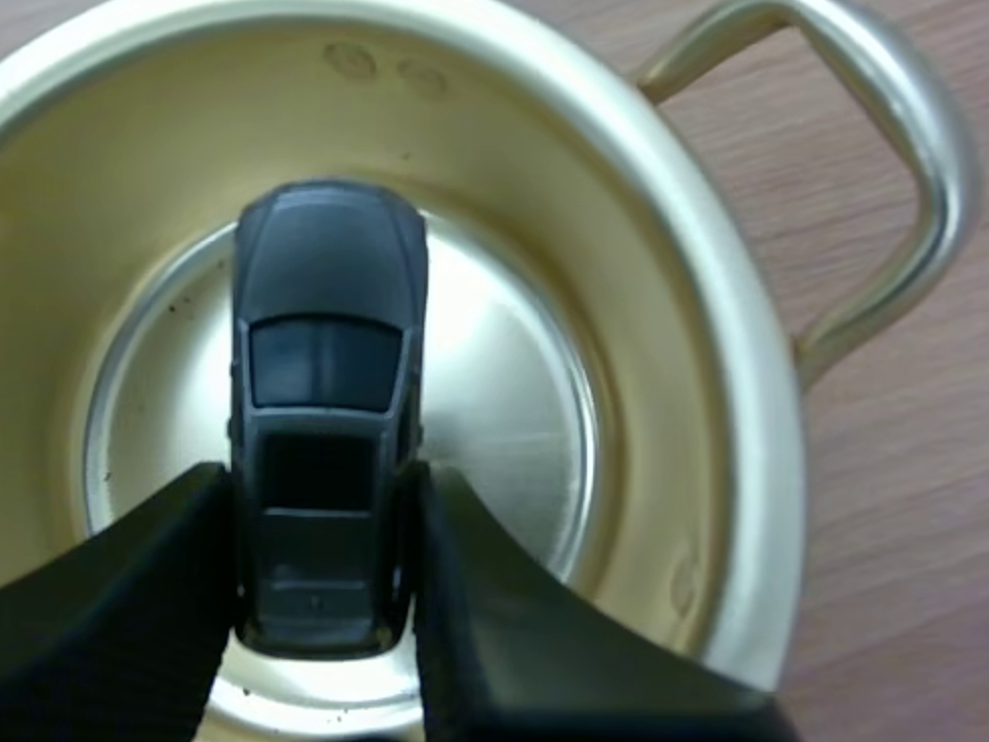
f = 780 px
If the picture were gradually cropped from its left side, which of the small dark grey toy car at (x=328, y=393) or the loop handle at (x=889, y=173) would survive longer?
The loop handle.

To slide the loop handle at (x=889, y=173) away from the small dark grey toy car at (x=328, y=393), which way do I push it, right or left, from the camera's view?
Right.

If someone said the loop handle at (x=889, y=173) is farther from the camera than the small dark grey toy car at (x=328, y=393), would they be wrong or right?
Right.

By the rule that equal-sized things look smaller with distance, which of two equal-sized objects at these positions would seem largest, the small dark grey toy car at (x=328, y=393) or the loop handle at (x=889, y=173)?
The small dark grey toy car.

